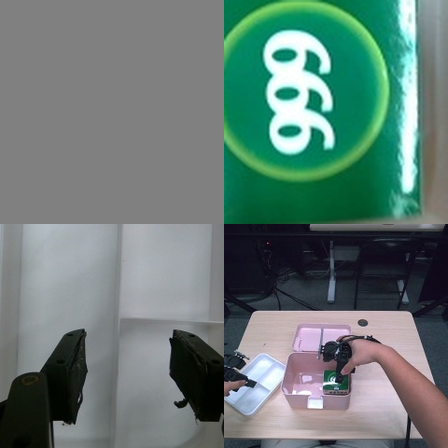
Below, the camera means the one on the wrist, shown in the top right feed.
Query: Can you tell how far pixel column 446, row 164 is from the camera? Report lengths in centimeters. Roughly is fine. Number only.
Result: 24
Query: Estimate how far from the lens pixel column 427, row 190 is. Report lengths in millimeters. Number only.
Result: 238
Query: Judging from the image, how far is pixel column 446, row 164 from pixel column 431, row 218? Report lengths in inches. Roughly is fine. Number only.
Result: 1
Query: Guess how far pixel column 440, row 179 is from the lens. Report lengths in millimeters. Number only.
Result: 238
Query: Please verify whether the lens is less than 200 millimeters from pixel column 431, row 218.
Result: No.
